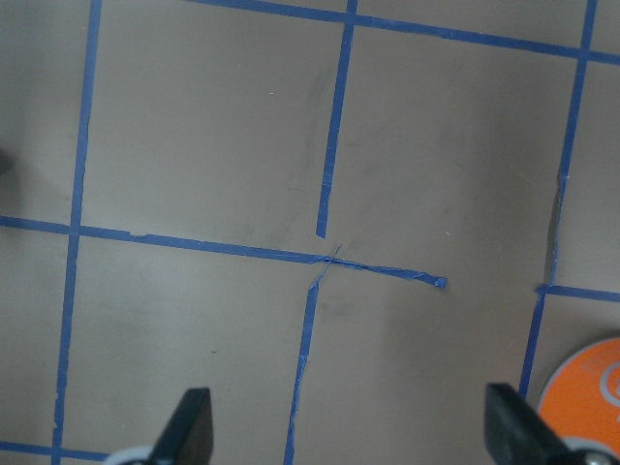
Checking: how far is the surface at [375, 127] from my camera right now? A rough figure will do. Answer in a sentence.
Its depth is about 45 cm.
distance from camera to the surface at [122, 159]? A rough figure will do. Tell me briefly.
Maybe 45 cm.
How far is the surface at [375, 127] from the surface at [172, 379]? A rough figure will do. Tell me briefly.
Estimated: 33 cm.
How big is the depth gap between the surface at [65, 384] and the surface at [188, 423]? A rough figure will do. Tell me briefly.
Looks like 35 cm.
Is the surface at [172, 379] in excess of 30 cm from the lens? (yes/no)
yes
How far are the surface at [188, 423] and the surface at [65, 384] from each other? A rough figure will do. Tell me briefly.
Close to 43 cm.
